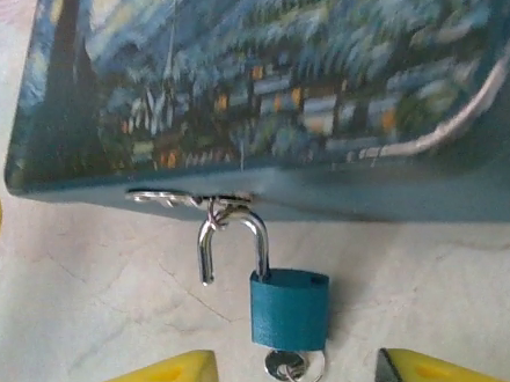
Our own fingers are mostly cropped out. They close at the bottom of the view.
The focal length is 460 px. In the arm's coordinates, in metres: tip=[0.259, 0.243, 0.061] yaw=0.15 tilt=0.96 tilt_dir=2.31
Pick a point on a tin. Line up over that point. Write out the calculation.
Tin: at (272, 39)
Where the gripper would land: (411, 361)
Error right in the picture ≈ 0.015 m, ignoring height (the point only appears left of the landing spot because of the viewpoint)
Error up in the picture ≈ 0.059 m
Picture right, in the arm's axes = (cos(yaw), sin(yaw)) = (cos(0.15), sin(0.15)) = (0.989, 0.149)
Picture up, in the arm's axes = (-sin(yaw), cos(yaw)) = (-0.149, 0.989)
Move = error right · picture right + error up · picture up = 0.015 · (0.989, 0.149) + 0.059 · (-0.149, 0.989) = (0.006, 0.061) m
Target = tip + move = (0.259, 0.243) + (0.006, 0.061) = (0.265, 0.304) m
Length of the move = √(0.006² + 0.061²) = 0.061 m
Lined up already (within 0.02 m)? 0.061 ≥ 0.02, so no
